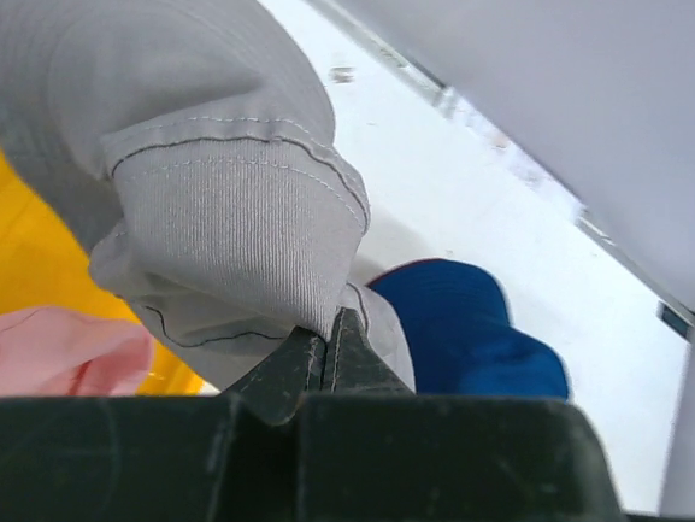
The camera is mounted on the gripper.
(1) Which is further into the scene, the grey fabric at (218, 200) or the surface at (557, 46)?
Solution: the surface at (557, 46)
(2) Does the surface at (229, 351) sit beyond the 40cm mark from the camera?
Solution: no
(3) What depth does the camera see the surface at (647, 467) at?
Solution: around 79.9cm
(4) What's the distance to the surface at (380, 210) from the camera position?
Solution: around 59.4cm
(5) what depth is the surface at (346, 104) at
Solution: around 58.7cm
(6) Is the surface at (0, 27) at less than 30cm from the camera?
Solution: yes
